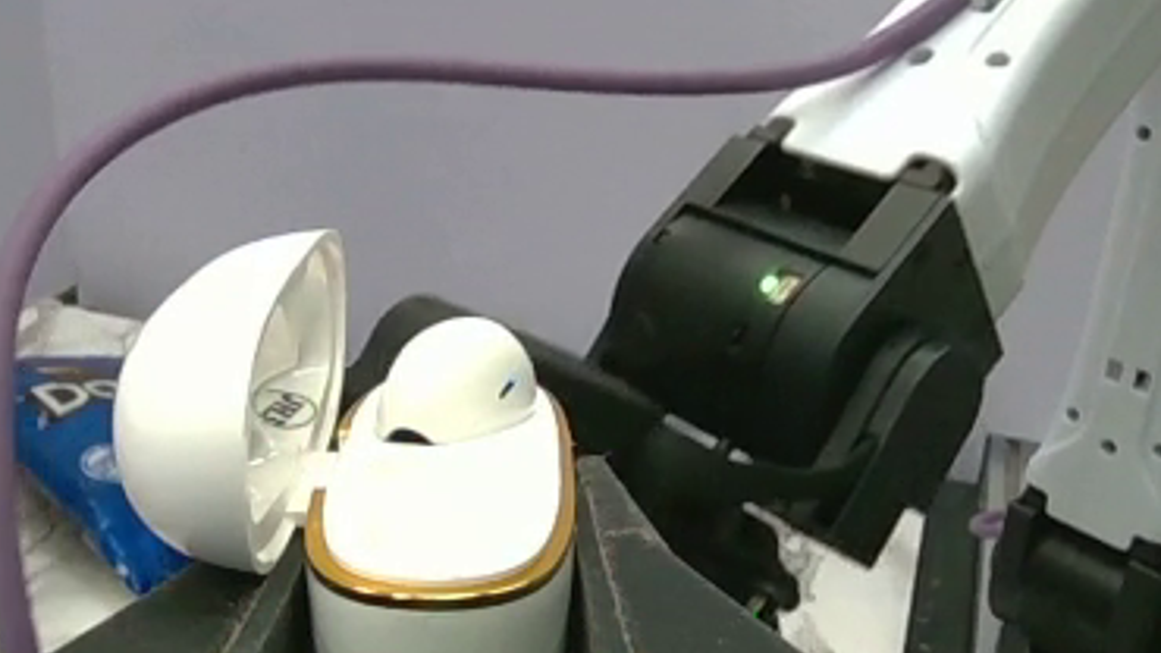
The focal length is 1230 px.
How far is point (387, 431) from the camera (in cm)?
11.8
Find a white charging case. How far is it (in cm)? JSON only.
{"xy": [434, 544], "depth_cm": 9.9}
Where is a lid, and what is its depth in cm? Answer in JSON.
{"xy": [233, 372], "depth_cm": 9.6}
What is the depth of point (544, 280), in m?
0.89
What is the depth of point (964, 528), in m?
0.73
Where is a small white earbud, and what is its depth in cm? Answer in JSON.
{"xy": [462, 381], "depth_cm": 12.1}
